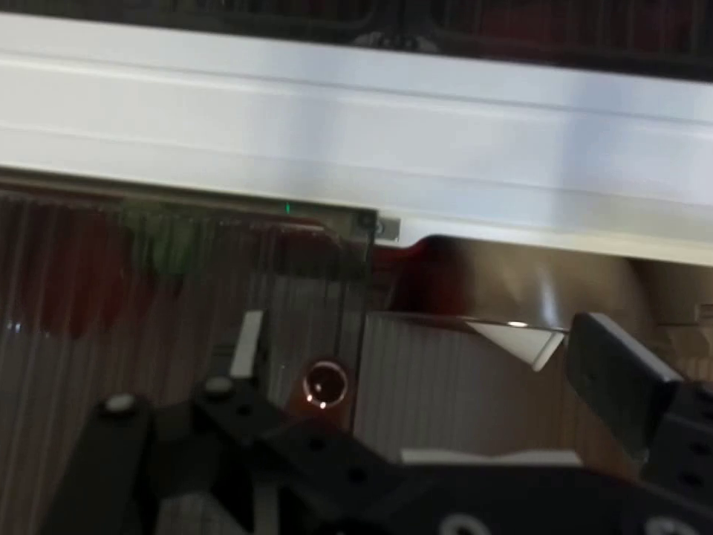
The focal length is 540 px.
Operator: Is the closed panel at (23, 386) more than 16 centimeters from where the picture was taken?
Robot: Yes
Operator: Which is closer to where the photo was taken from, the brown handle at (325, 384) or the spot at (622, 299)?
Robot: The brown handle at (325, 384)
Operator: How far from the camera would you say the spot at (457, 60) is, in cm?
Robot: 20.5 centimeters
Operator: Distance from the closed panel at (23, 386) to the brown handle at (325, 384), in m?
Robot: 0.115 meters
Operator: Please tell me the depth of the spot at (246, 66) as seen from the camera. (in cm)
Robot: 20.2 centimeters
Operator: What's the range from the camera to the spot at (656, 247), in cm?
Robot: 21.0 centimeters
